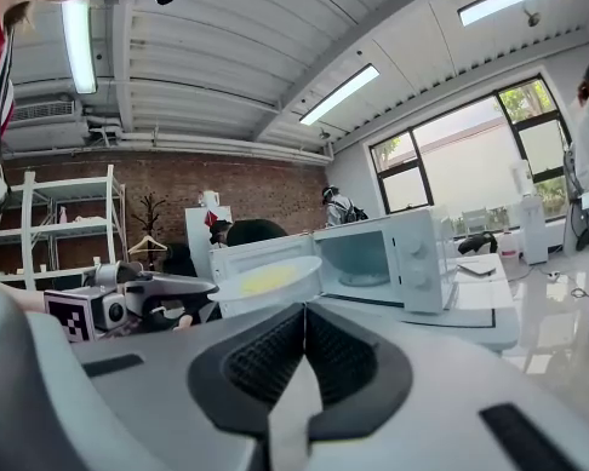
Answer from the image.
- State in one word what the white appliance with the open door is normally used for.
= Heating
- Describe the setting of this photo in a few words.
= An indoor room with a brick wall
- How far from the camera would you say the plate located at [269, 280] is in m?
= 0.23
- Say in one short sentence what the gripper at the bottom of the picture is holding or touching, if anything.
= The gripper's jaws don't appear to be holding anything.
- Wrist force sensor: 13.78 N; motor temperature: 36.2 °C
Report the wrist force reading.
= 13.78 N
